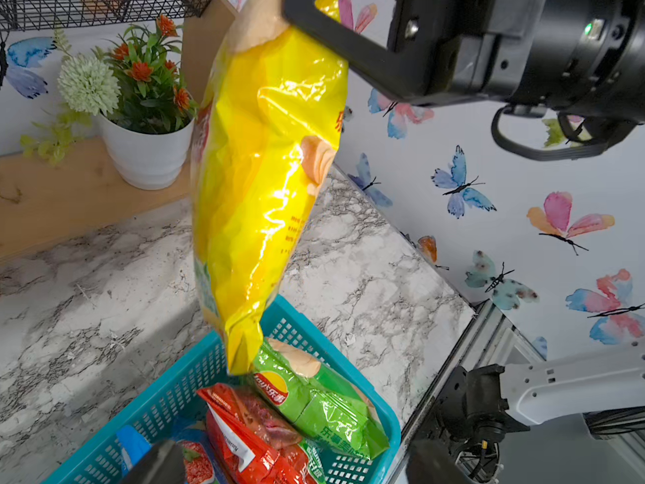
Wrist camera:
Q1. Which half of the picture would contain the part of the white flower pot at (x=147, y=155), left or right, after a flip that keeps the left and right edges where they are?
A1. left

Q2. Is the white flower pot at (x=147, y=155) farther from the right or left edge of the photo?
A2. right

